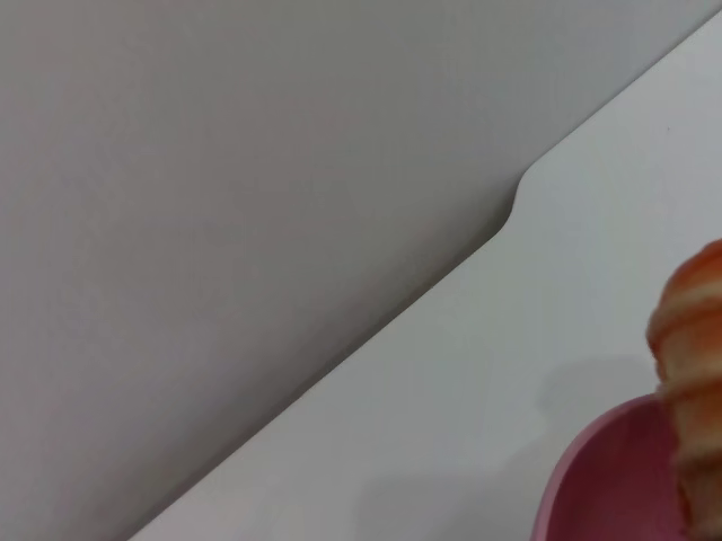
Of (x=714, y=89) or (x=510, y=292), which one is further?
(x=714, y=89)

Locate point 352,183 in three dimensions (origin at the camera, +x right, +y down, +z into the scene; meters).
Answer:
(0.000, -0.048, 0.362)

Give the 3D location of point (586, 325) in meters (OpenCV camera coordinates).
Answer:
(0.127, 0.028, 0.379)

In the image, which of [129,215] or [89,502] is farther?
[89,502]

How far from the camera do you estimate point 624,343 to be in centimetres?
36.6

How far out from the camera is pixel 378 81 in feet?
1.101

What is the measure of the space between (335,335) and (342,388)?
0.132 feet

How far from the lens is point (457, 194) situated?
426mm

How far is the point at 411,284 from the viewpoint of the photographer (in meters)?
0.444

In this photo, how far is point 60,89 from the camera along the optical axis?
0.243 m

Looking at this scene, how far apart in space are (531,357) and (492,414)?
40 mm

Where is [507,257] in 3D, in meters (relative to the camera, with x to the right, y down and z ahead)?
(0.094, -0.010, 0.421)

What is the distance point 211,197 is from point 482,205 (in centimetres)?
20.3

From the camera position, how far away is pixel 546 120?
44.5 cm

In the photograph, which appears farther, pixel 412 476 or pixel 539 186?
pixel 539 186

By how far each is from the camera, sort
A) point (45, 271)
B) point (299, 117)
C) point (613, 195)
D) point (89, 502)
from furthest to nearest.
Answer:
point (613, 195) > point (89, 502) > point (299, 117) > point (45, 271)

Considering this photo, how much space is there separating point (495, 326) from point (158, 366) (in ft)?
0.609

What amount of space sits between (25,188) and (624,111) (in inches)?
15.12

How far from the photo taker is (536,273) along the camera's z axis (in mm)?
409

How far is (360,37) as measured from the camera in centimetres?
31.5

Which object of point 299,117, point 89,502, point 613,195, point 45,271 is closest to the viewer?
point 45,271

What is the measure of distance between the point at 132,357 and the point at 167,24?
0.514 ft

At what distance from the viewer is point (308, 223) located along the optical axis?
35.7cm
